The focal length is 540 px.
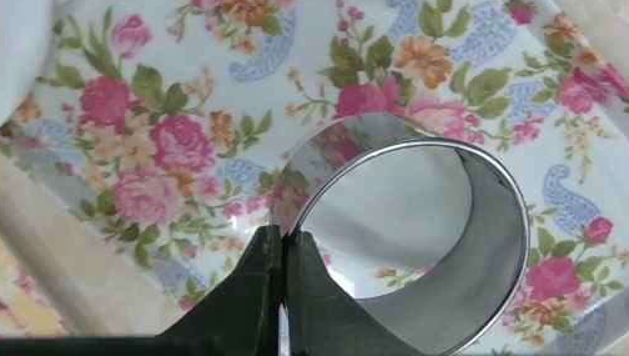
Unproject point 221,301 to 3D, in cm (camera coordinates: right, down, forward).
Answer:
(-1.6, 2.1, 9.2)

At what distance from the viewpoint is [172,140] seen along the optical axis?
0.253 m

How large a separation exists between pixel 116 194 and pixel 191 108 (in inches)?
2.34

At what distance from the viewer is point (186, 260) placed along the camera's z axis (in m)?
0.272

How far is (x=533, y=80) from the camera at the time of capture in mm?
240

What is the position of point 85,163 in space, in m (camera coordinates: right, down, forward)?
(-0.113, -0.007, 0.258)

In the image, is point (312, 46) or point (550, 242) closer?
point (312, 46)

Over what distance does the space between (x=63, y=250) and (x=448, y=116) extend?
0.671 ft

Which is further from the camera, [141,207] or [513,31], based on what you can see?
[141,207]

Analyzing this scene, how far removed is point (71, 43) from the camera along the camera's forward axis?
241 mm

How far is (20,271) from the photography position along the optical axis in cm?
27.5

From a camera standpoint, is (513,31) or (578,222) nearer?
(513,31)

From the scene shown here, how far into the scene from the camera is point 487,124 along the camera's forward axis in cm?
24.5

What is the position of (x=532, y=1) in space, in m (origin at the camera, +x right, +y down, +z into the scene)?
(0.087, -0.071, 0.221)

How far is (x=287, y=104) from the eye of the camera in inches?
9.67

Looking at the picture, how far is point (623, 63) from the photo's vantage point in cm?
23.9

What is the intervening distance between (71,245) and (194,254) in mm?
66

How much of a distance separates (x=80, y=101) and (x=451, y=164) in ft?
0.585

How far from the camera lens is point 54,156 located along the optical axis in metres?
0.257

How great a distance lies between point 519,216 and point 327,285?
0.227ft

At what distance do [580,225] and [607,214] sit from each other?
0.012 meters
